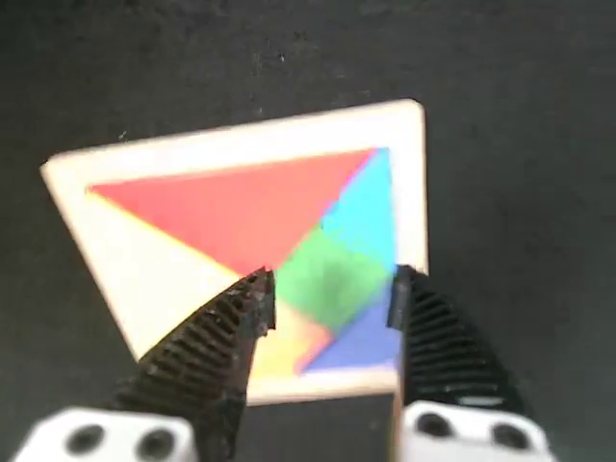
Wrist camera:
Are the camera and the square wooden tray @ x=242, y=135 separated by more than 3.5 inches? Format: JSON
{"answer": true}
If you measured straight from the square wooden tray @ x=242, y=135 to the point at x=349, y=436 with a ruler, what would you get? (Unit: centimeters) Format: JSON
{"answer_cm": 16.2}
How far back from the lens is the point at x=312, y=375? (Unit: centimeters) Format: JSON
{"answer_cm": 19.9}
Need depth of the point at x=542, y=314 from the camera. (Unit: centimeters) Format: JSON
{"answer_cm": 19.0}
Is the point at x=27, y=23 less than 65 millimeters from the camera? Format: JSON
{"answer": false}
